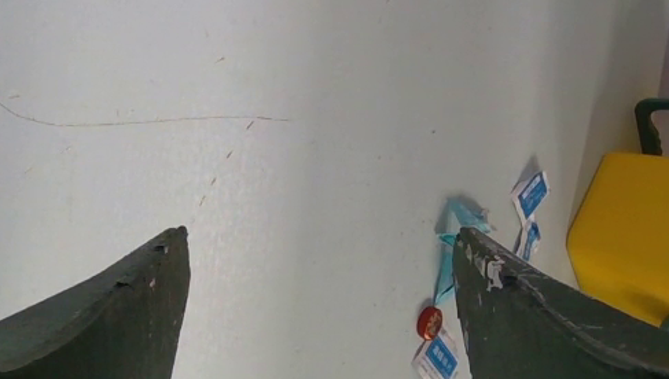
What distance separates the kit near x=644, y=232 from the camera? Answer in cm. 61.3 centimetres
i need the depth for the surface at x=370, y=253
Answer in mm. 399 millimetres
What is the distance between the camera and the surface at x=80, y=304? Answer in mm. 94 millimetres
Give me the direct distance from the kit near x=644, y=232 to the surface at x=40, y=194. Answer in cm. 58.2 centimetres
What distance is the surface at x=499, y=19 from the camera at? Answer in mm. 469 millimetres
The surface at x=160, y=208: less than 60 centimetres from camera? yep
